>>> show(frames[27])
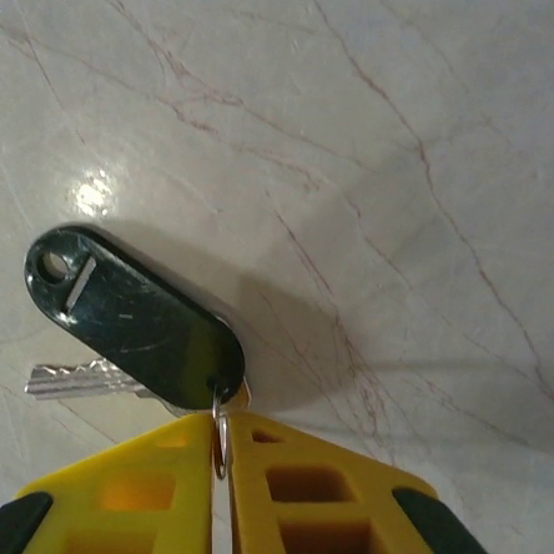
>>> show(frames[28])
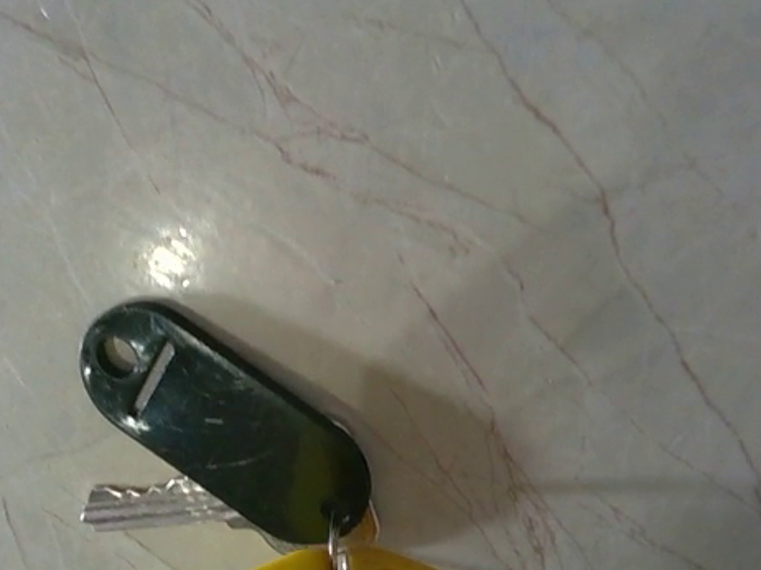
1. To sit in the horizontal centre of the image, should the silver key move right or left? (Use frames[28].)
right
